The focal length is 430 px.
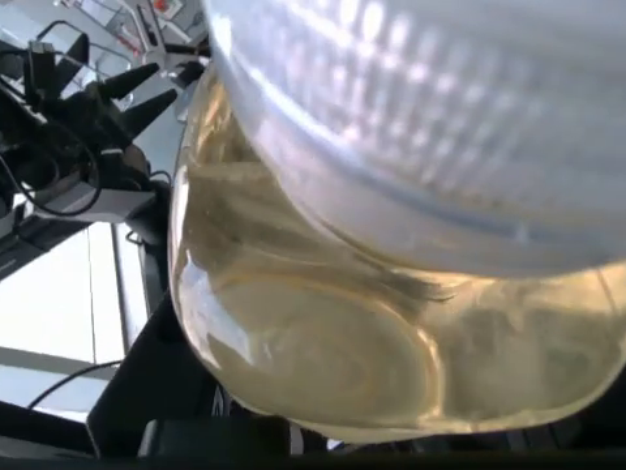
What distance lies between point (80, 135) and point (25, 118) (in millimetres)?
55

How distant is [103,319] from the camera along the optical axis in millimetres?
2144

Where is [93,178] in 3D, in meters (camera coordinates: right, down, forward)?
(-0.263, -0.068, 0.507)

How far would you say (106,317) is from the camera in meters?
2.163

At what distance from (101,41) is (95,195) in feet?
11.007

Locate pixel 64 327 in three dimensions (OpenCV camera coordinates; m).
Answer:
(-1.149, 0.426, 1.960)

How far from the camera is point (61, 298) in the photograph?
2.076m

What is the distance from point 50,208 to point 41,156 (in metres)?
0.063

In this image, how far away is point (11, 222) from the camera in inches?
20.27

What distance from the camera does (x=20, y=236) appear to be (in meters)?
0.519

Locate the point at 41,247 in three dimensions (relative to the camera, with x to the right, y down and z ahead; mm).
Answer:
(-343, 16, 534)

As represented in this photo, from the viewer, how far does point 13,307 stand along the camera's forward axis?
184.8 cm

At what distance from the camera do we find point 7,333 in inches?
68.49

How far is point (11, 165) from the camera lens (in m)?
0.469

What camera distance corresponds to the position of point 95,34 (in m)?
3.193

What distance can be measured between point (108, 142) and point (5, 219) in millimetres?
160
